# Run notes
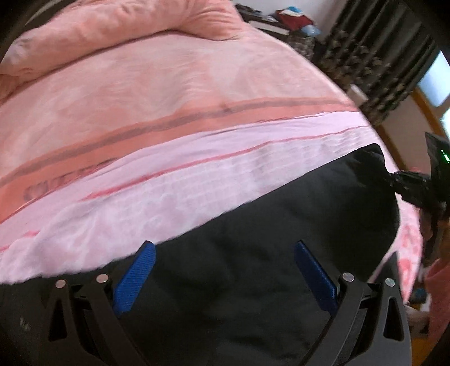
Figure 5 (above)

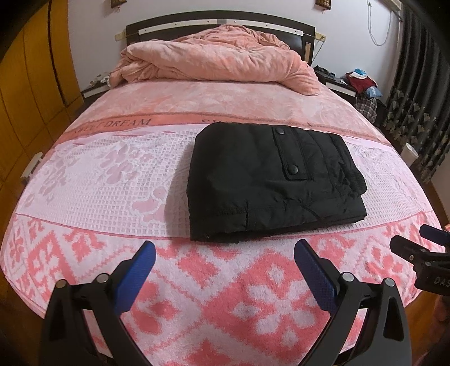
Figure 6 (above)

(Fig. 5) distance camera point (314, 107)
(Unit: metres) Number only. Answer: 0.324
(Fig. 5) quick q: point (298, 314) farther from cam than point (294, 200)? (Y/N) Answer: N
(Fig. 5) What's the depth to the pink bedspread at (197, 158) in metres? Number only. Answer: 0.209
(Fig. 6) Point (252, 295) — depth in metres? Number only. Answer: 0.228
